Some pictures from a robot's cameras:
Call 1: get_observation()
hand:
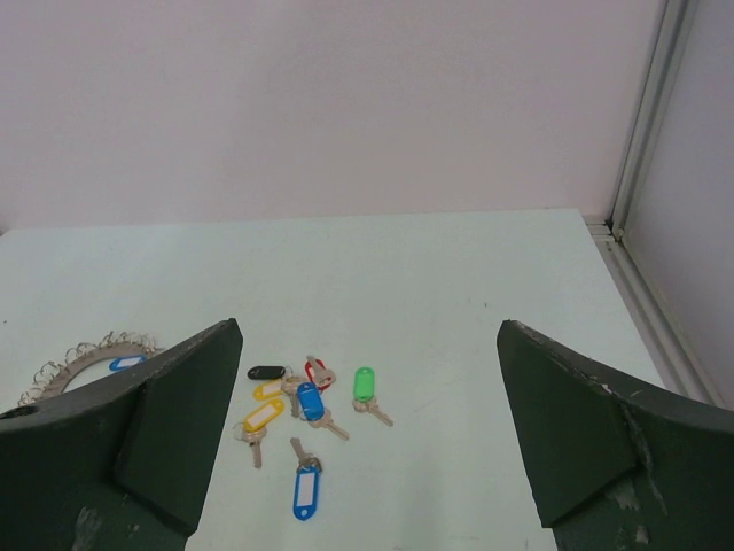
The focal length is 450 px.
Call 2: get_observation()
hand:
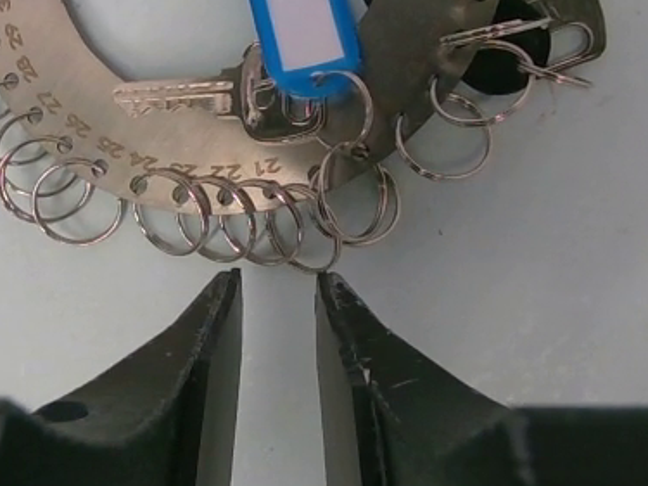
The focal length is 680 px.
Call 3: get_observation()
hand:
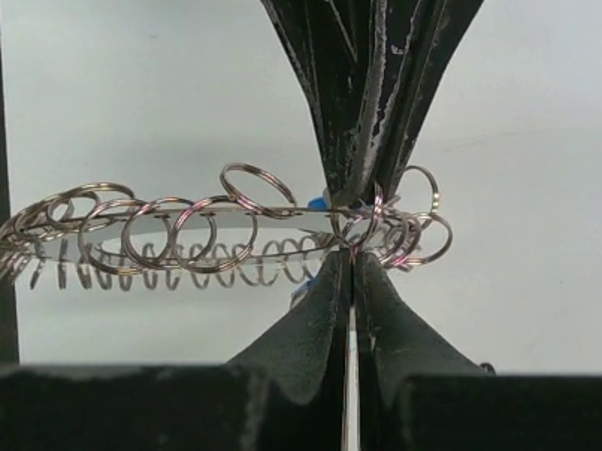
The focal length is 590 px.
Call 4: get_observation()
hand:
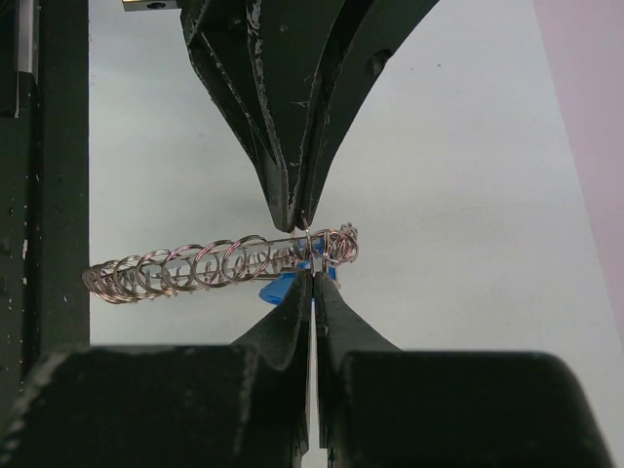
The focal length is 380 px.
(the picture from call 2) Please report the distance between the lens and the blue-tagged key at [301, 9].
15.7 cm
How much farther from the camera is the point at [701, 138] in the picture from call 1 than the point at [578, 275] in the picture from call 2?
35.4 cm
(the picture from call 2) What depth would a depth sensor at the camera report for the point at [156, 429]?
6.7 cm
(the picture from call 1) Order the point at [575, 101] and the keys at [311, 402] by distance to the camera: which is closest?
the keys at [311, 402]
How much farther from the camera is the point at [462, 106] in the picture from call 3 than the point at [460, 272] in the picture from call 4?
7.6 cm
